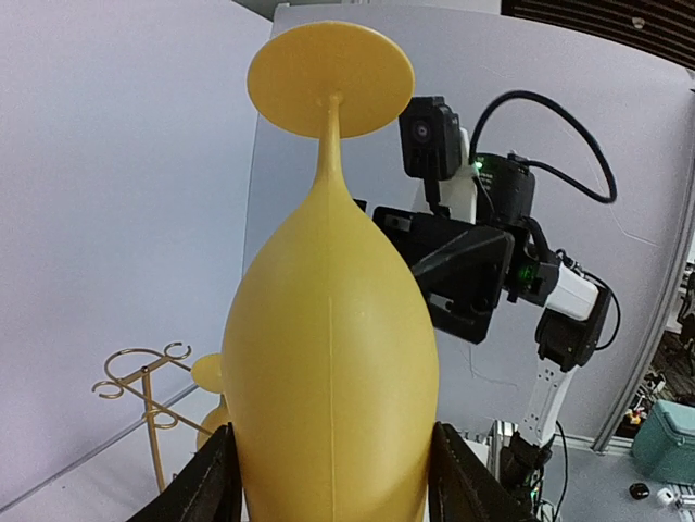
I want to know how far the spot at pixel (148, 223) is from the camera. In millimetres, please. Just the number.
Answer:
644
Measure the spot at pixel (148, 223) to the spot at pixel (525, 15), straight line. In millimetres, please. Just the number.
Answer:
2722
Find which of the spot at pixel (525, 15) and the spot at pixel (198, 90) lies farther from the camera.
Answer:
spot at pixel (525, 15)
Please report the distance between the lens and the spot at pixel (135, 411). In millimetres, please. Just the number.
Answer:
682
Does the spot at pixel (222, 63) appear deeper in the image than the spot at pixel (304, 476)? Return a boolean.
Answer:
True
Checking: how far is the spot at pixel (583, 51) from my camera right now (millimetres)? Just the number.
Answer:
586
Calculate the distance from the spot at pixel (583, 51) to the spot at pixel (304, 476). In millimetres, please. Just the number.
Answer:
883
